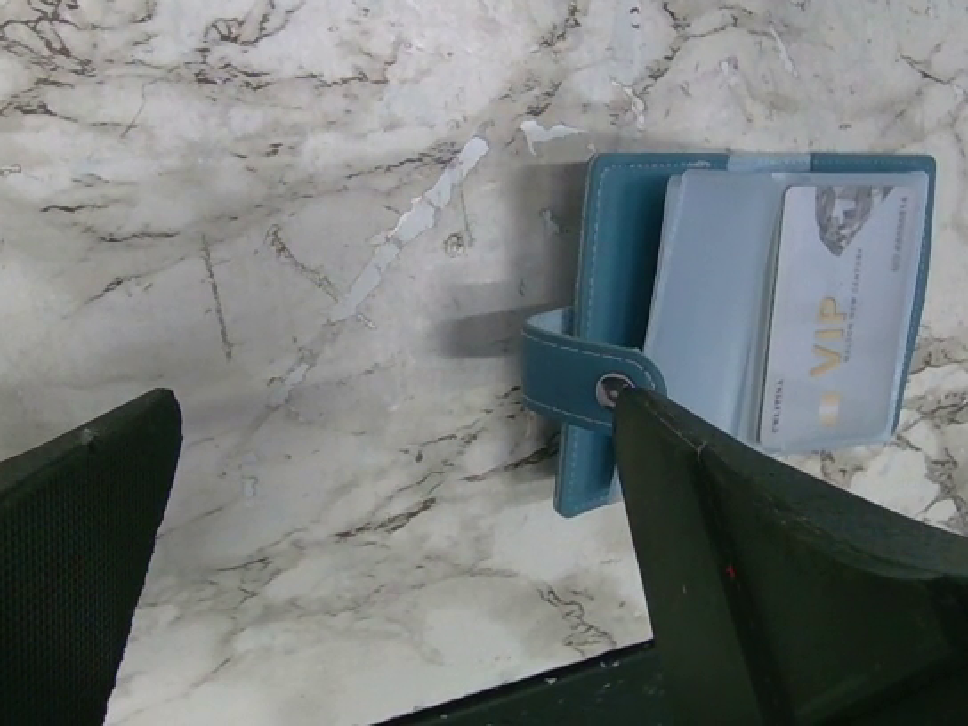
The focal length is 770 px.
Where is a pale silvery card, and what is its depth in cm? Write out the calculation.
Location: (849, 235)
Edge pixels: (826, 446), (856, 182)
Span in pixels = √((856 − 826)² + (446 − 182)²) = 266 px
Physical span ≈ 8.9 cm
Distance = focal length × physical span ÷ span in pixels = 770 × 8.9 ÷ 266 = 25.8 cm
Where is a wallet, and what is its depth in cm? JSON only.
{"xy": [618, 228], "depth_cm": 21.1}
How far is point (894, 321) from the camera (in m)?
0.26
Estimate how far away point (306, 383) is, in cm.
20.6
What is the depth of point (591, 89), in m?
0.22
